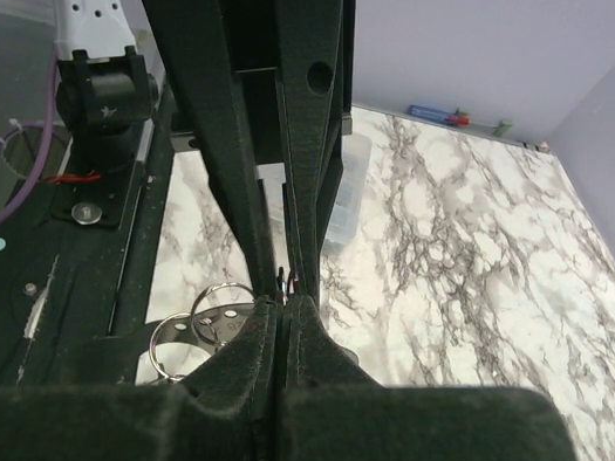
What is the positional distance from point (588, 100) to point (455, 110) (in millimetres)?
246

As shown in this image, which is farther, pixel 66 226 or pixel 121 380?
pixel 66 226

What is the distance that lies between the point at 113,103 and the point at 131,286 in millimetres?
181

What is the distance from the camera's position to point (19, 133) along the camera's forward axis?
0.535 metres

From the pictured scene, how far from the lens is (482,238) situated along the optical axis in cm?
67.6

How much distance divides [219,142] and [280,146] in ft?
0.066

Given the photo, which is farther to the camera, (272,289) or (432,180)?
(432,180)

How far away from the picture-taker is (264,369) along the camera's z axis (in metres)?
0.084

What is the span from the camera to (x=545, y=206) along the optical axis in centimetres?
77.7

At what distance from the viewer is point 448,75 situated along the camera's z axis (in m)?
0.821

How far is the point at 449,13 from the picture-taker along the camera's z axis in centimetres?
73.3

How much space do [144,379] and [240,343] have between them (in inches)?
14.16

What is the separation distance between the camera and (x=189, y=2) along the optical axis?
13.1 centimetres

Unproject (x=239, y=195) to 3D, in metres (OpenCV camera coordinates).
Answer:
(-0.022, -0.011, 0.148)

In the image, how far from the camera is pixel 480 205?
723mm

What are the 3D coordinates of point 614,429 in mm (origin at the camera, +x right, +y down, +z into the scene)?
(369, 240, 536)

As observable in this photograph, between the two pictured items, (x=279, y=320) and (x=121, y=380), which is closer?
(x=279, y=320)
